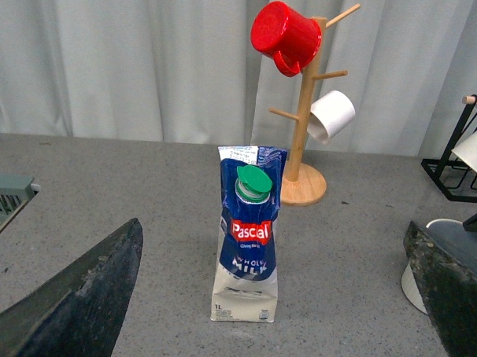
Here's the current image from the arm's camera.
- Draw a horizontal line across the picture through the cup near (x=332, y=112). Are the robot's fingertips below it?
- yes
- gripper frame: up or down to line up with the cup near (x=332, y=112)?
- down
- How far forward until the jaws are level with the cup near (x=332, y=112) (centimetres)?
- about 41.2 cm
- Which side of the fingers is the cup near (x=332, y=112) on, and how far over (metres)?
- right by 0.137 m
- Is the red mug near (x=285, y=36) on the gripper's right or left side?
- right
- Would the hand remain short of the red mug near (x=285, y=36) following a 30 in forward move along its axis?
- no
